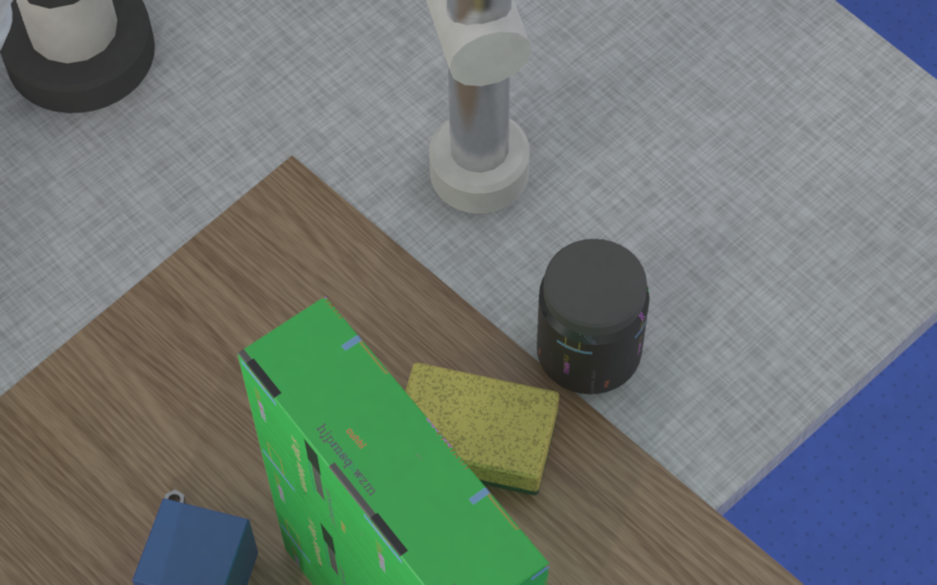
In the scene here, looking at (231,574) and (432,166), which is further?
(432,166)

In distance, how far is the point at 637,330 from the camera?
127.1 cm

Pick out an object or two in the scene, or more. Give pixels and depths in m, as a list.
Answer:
- jar (592, 316): 1.248 m

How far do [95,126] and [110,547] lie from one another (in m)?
0.341

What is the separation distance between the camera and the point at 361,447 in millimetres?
1004

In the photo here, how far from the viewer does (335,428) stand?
1.010 metres

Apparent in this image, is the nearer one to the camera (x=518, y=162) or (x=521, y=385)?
(x=521, y=385)

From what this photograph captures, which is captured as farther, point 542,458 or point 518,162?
point 518,162

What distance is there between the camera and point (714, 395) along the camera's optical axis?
4.359ft

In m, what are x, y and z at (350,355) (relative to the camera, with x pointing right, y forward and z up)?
(-0.063, 1.031, -0.034)

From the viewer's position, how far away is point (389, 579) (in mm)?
1032

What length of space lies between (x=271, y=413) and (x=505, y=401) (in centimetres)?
27.8

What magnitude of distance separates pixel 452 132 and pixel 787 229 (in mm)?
254

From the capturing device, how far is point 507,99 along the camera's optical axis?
1326 millimetres

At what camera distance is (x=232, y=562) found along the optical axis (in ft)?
3.965

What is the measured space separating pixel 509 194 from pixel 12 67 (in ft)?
1.256

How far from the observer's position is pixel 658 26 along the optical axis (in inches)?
58.51

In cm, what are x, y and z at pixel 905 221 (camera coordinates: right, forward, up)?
(31.7, 139.7, 5.2)
